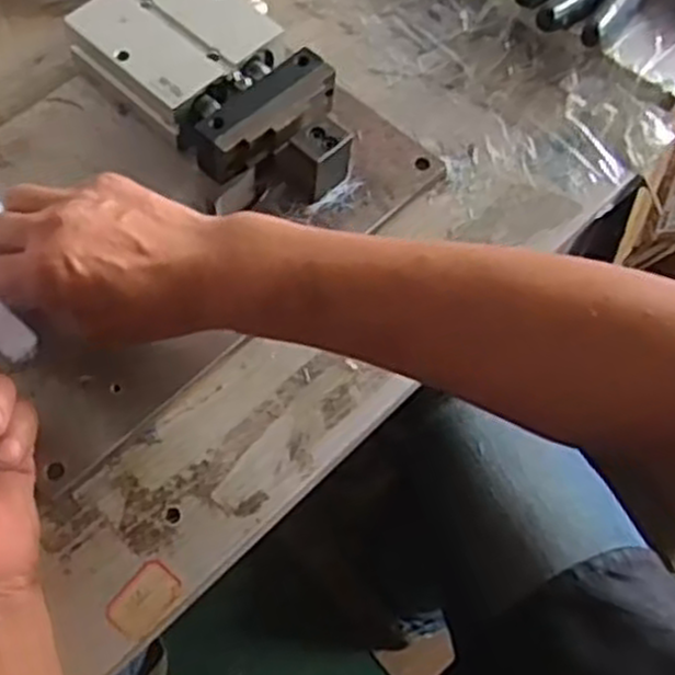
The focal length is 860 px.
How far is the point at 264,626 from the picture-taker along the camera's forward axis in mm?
1089

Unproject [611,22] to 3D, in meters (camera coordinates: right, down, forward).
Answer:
(0.179, -0.211, 0.599)

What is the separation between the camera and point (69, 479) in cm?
44.8

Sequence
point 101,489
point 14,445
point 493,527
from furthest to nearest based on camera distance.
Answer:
point 493,527
point 101,489
point 14,445

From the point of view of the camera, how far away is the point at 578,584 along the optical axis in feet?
1.859

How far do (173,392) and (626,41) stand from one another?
1.284 feet

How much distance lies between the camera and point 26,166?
0.534 metres

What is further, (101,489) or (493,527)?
(493,527)

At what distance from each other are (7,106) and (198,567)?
0.346 m

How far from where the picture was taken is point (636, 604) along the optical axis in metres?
0.564

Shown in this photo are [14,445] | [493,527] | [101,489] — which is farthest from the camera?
[493,527]

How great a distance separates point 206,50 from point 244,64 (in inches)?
1.02

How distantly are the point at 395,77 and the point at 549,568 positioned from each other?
1.131 feet

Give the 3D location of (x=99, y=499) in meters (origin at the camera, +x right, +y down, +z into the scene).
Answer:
(-0.128, 0.086, 0.447)

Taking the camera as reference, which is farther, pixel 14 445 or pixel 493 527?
pixel 493 527

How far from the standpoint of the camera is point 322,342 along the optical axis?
0.416m

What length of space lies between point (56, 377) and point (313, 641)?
0.714 metres

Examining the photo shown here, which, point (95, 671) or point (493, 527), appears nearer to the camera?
point (95, 671)

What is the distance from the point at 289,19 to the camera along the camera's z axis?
2.098ft

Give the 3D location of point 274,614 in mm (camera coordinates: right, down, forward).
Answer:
(-85, 345, 1085)

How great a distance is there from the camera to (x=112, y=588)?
427mm

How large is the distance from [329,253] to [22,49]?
34.6 cm

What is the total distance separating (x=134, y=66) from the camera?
0.527 metres
